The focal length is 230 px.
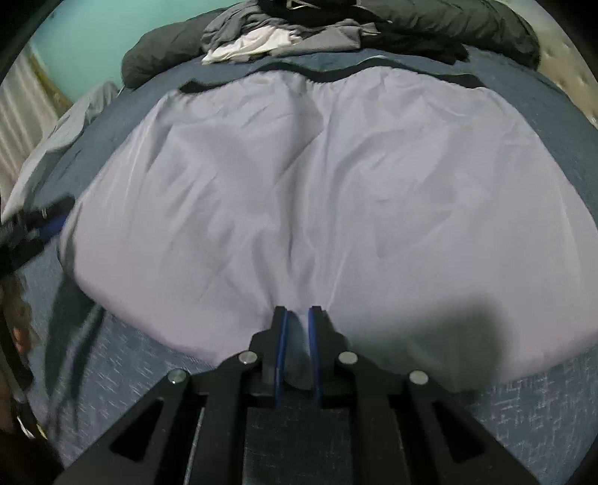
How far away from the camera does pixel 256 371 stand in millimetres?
71

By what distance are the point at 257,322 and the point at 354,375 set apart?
2.31 inches

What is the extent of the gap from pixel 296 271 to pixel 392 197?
0.066 m

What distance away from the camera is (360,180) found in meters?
0.125

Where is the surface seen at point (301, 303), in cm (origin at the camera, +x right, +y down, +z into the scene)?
(0.1, 2.3, 11.1)

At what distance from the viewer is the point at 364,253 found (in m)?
0.111

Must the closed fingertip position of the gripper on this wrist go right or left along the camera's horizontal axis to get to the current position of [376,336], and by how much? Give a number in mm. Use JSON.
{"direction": "right", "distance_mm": 35}

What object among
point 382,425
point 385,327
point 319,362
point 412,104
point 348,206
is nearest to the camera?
point 382,425

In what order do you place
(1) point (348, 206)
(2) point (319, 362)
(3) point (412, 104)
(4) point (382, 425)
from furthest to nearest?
(3) point (412, 104) > (1) point (348, 206) > (2) point (319, 362) > (4) point (382, 425)

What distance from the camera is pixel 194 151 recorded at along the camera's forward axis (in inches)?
6.50

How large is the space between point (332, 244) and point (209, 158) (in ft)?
0.382

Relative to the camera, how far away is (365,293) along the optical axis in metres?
0.105

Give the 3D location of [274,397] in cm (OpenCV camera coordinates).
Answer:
(-0.8, 4.5, 6.3)

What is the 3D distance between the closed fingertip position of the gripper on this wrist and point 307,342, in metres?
0.025

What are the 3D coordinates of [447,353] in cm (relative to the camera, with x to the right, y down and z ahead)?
(7.3, 4.7, 8.9)

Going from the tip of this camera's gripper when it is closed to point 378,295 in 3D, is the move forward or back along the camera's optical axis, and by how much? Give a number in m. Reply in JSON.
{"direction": "back", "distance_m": 0.026}

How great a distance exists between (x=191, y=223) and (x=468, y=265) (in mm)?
163

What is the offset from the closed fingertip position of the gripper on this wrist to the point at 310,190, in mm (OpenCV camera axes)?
(5, -76, 3)

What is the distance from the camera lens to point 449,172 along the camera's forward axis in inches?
4.44

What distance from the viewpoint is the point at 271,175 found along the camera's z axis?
136 millimetres

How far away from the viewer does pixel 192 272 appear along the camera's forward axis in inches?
4.95

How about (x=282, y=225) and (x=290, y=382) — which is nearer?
(x=290, y=382)

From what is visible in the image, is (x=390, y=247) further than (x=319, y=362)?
Yes

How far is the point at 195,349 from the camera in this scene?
0.108 m

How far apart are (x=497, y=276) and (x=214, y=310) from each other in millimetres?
155

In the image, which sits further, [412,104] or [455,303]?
[412,104]

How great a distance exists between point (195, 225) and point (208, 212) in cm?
1.1
